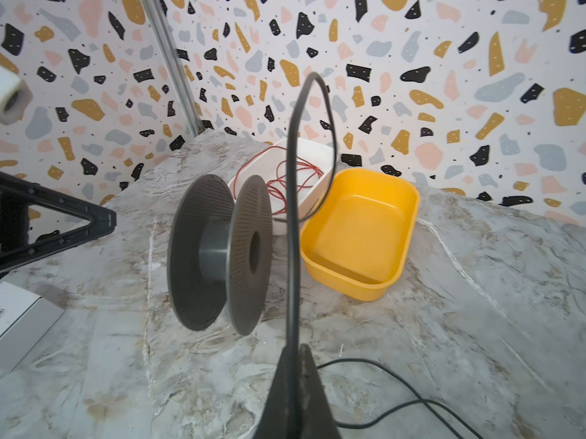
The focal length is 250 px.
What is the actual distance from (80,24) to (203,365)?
684 mm

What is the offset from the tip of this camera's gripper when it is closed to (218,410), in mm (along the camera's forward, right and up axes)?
(221, -94, -176)

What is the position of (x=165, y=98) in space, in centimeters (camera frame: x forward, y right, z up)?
(72.0, -37.0, 33.0)

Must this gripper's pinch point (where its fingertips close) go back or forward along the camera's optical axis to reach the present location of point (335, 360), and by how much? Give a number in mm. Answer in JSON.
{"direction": "forward", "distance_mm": 246}

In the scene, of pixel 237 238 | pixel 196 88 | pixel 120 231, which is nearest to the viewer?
pixel 237 238

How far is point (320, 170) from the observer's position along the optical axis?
23.65 inches

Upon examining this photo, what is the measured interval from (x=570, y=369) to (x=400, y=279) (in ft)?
0.711

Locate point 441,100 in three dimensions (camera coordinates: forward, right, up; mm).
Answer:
(458, 279, 209)

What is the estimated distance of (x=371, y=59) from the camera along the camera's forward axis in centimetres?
47.3

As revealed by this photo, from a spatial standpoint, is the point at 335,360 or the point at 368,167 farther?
the point at 368,167

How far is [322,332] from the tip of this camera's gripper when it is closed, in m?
0.294

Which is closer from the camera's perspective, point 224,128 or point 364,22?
point 364,22

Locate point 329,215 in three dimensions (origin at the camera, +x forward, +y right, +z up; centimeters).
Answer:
(49.7, 7.4, 0.7)

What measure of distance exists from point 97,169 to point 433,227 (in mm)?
789

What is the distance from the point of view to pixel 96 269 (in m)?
0.473

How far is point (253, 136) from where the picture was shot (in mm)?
747

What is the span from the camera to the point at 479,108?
43.8cm

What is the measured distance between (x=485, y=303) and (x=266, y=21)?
63.8cm

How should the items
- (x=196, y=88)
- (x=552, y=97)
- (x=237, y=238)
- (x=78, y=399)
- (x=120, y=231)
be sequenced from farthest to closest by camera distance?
(x=196, y=88) → (x=120, y=231) → (x=552, y=97) → (x=78, y=399) → (x=237, y=238)

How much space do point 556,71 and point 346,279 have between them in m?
0.429

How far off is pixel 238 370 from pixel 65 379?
0.245 metres

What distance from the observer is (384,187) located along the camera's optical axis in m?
0.500

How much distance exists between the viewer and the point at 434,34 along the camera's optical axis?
0.405 meters

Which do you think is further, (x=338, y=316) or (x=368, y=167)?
(x=368, y=167)

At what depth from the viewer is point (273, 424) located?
0.061 m

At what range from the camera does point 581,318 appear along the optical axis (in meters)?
0.351

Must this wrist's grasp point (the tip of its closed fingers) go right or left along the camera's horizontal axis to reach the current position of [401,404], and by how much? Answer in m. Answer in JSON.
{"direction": "right", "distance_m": 0.134}
